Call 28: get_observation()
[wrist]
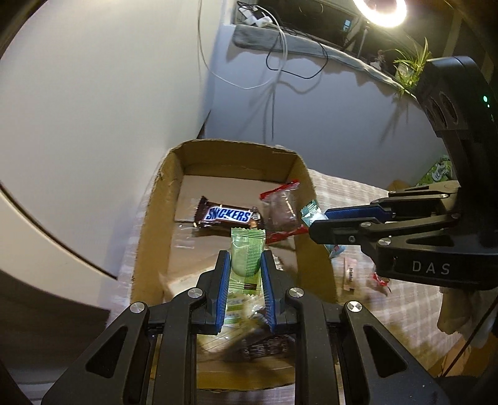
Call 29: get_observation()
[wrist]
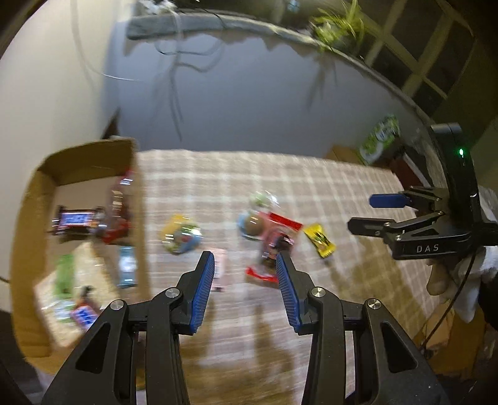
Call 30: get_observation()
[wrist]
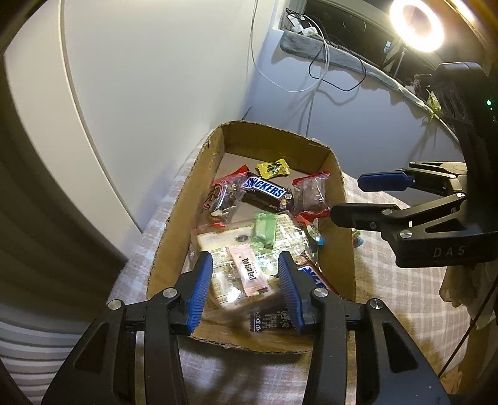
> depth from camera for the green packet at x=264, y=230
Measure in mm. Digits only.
178
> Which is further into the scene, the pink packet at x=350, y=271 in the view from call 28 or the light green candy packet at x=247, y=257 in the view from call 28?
pink packet
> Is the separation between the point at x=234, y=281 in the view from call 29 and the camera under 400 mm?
yes
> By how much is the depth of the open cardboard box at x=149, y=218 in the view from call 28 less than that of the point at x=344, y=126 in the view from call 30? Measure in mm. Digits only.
427
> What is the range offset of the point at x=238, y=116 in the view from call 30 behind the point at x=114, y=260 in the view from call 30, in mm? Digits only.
359
